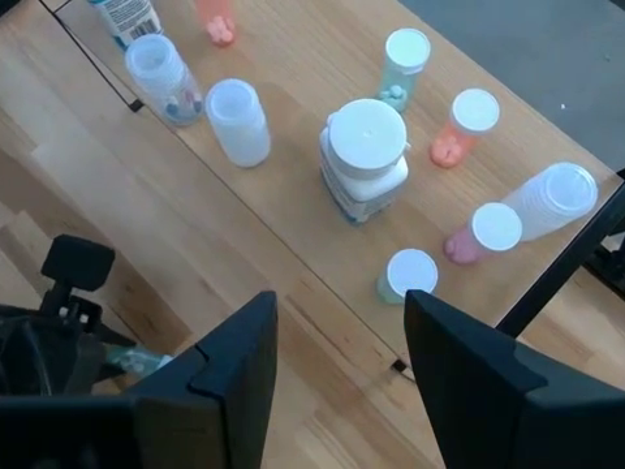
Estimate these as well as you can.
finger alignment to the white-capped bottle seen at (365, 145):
1.8 centimetres to the right and 2.4 centimetres up
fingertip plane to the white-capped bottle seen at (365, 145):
11.7 centimetres
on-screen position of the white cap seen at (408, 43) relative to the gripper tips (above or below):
above
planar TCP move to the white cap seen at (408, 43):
4.8 centimetres to the right and 7.5 centimetres up
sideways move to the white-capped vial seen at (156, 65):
10.3 centimetres to the left
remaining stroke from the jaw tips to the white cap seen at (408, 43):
17.4 centimetres
